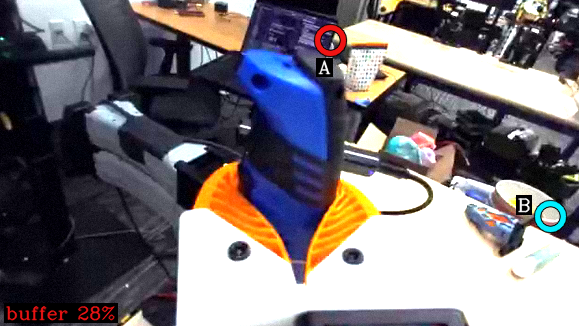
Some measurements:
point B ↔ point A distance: 777mm
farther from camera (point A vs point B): point A
